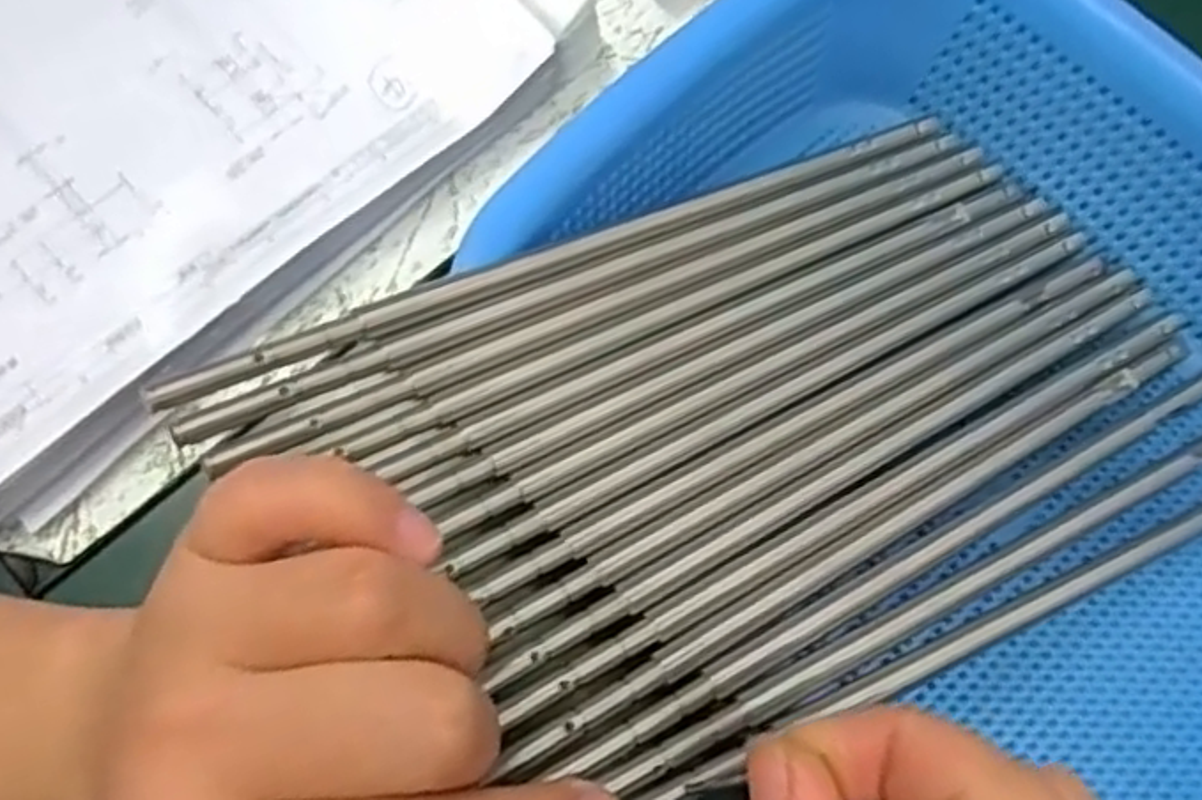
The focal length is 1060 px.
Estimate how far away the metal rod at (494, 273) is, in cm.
27.7
